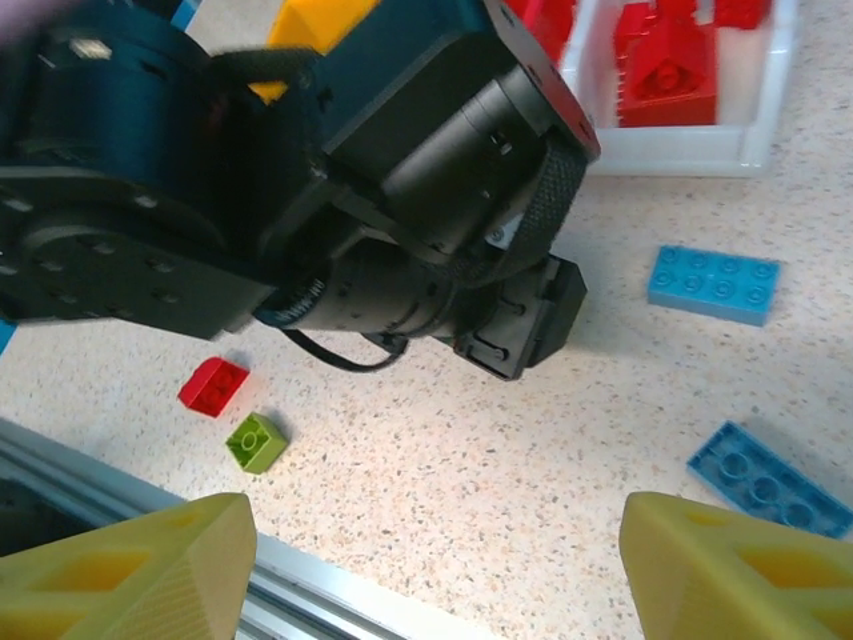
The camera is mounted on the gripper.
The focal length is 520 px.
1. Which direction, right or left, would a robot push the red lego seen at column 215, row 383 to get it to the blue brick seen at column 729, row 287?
Right
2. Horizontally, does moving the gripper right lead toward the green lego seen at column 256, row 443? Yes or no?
No
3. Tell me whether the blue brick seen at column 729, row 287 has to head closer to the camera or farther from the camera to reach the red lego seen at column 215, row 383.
Farther
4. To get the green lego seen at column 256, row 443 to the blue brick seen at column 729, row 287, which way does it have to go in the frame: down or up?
Up
